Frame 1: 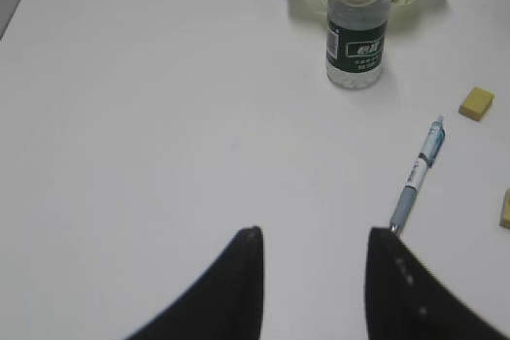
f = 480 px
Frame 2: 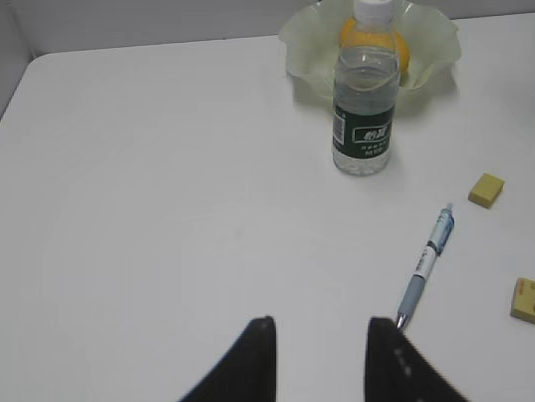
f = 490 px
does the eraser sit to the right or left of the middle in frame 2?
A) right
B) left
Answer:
A
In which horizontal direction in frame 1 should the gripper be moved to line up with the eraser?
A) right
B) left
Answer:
A
